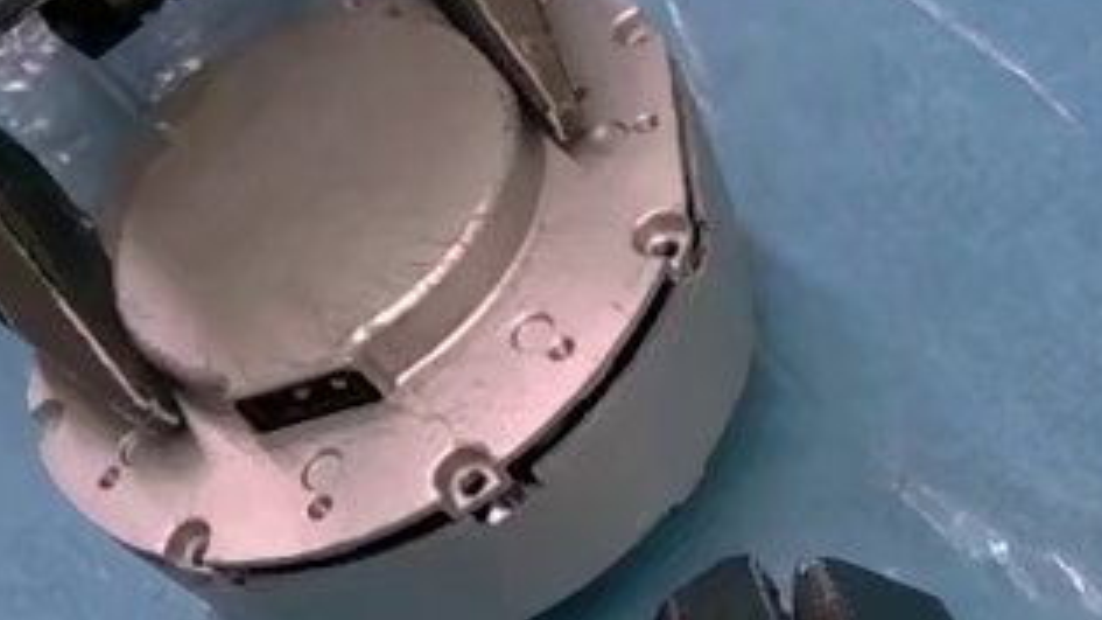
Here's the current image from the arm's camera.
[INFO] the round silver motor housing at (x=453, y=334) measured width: 3.3 inches
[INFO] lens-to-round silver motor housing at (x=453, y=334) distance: 6.2 inches
